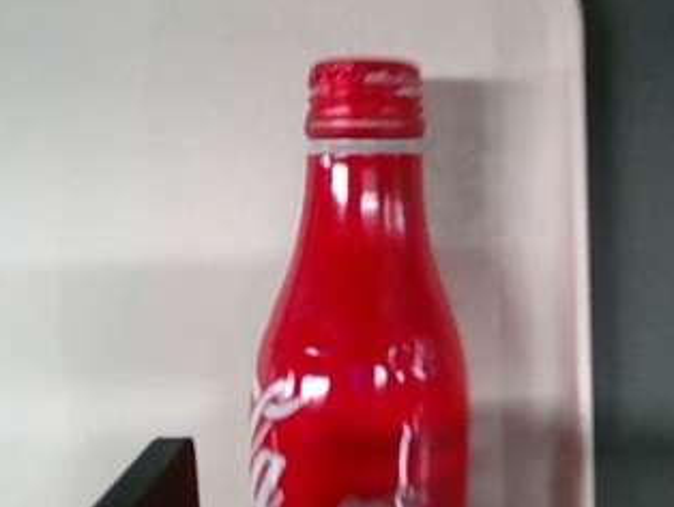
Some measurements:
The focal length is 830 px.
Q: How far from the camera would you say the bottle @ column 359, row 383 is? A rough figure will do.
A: About 0.20 m.
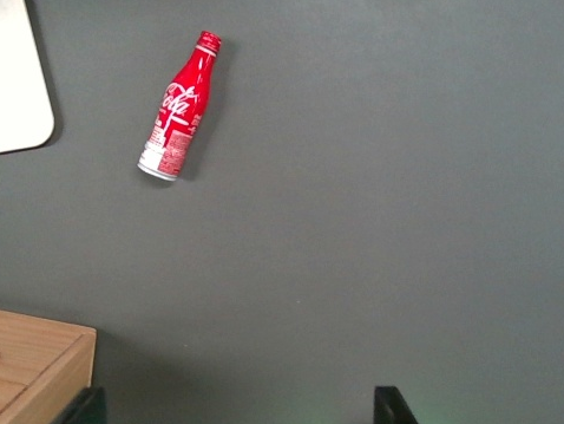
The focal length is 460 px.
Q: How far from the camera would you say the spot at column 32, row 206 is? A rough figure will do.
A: About 0.62 m.
